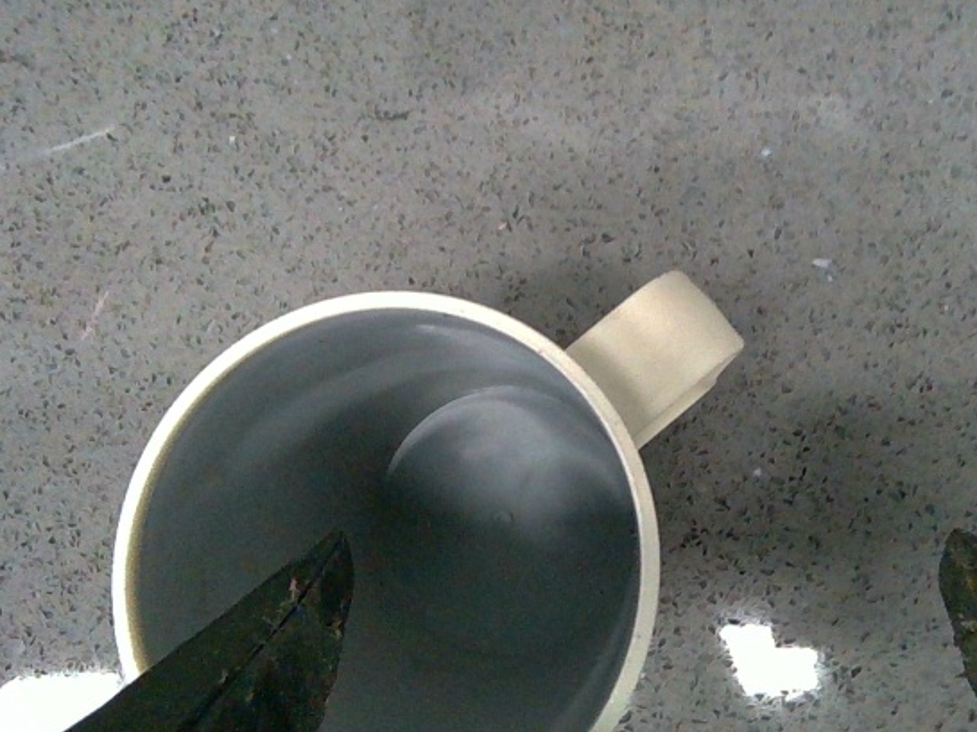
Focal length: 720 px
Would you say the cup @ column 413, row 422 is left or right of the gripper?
Left, I think.
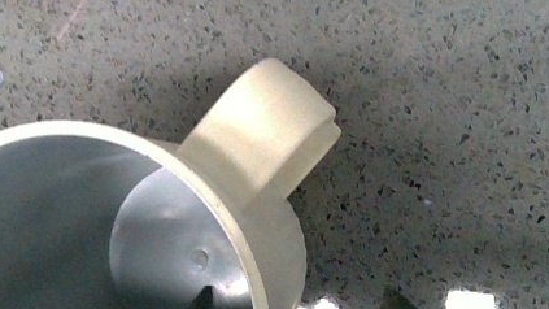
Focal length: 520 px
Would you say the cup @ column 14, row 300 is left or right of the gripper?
Left, I think.
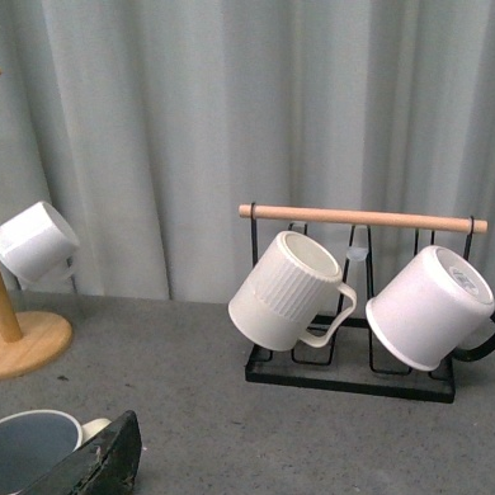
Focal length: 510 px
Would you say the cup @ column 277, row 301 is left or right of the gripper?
Left, I think.
